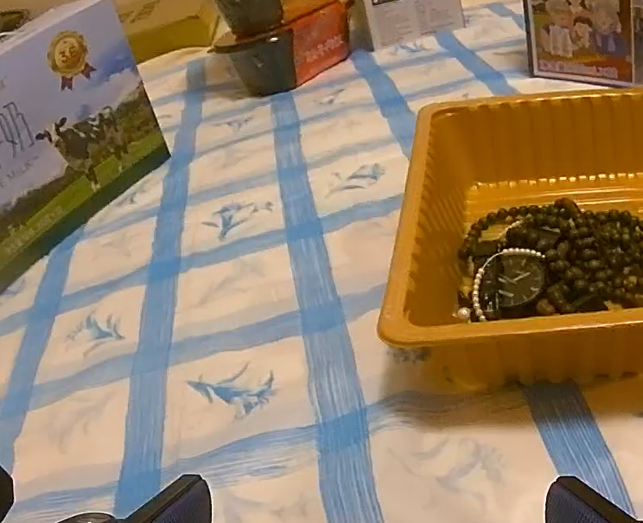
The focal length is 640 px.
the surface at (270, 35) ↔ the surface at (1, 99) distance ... 0.346 m
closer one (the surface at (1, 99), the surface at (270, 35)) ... the surface at (1, 99)
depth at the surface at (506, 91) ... 0.652 m
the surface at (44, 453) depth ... 0.383 m
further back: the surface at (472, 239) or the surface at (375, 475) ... the surface at (472, 239)
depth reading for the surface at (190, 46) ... 1.072 m
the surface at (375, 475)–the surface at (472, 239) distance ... 0.173 m
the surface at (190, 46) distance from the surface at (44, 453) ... 0.850 m
